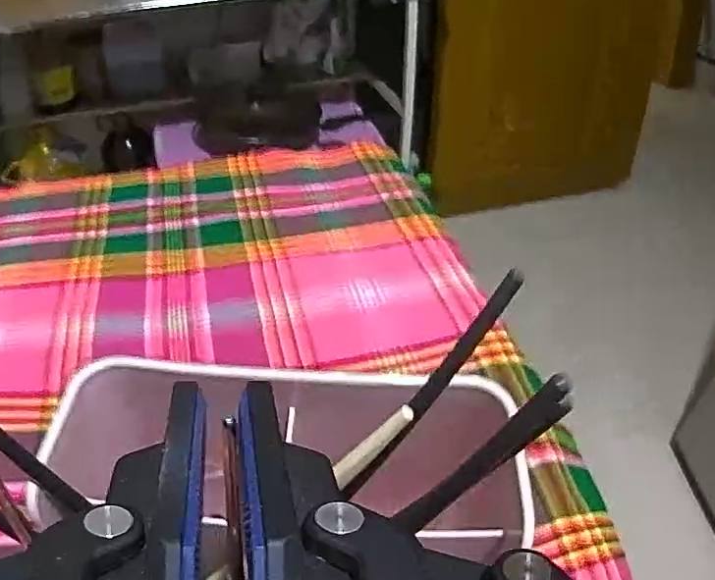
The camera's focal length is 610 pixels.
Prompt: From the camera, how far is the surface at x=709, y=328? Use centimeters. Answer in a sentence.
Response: The camera sees the surface at x=709, y=328 at a depth of 145.8cm.

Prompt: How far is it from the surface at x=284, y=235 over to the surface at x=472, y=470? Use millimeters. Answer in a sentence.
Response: The 3D distance between the surface at x=284, y=235 and the surface at x=472, y=470 comes to 398mm.

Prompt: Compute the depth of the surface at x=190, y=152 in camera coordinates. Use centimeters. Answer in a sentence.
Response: The depth of the surface at x=190, y=152 is 134.8cm.

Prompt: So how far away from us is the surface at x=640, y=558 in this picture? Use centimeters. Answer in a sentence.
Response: Seen from the camera, the surface at x=640, y=558 lies at a depth of 98.3cm.

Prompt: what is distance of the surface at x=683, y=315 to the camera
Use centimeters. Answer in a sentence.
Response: In camera coordinates, the surface at x=683, y=315 has a depth of 149.5cm.

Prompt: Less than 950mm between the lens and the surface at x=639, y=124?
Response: no

